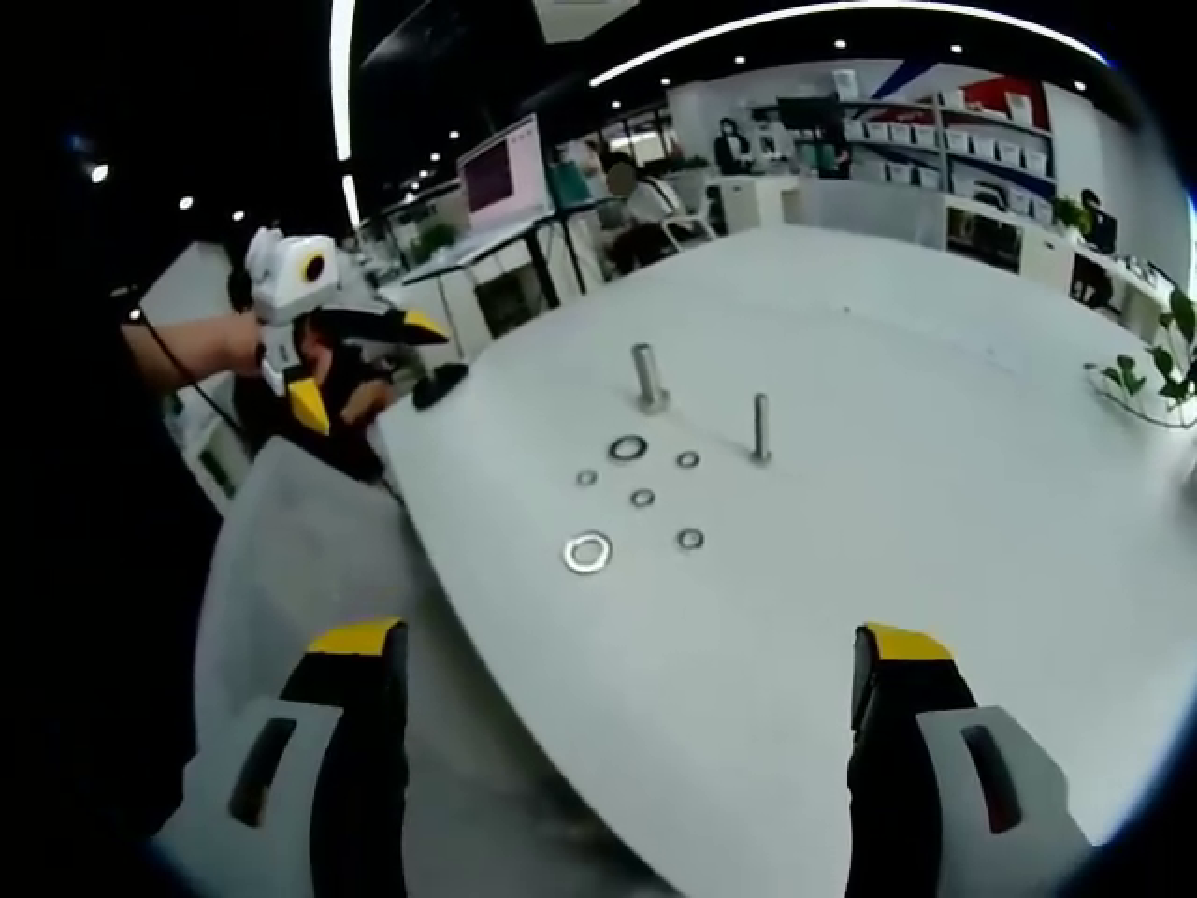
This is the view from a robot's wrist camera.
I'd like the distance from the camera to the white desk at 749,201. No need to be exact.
272 cm
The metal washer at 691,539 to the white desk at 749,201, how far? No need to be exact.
349 cm
